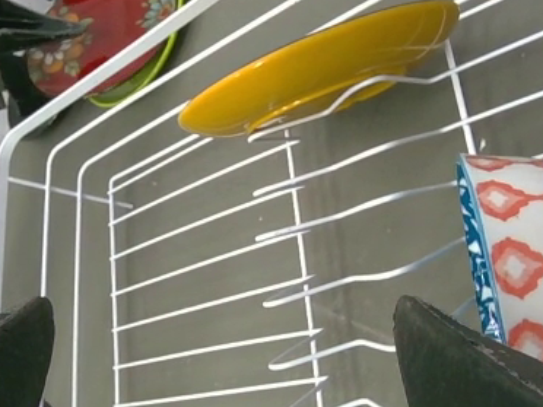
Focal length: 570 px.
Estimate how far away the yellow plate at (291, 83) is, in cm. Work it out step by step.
True span ≈ 13.9 cm
Edges: (189, 130), (457, 8)
Span in pixels = √((457 - 189)² + (130 - 8)²) = 294 px
Distance = focal length × true span / span in pixels = 570 × 13.9 / 294 = 26.9 cm
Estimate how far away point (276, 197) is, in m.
0.399
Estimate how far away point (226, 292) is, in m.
0.410
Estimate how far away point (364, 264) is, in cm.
34.2
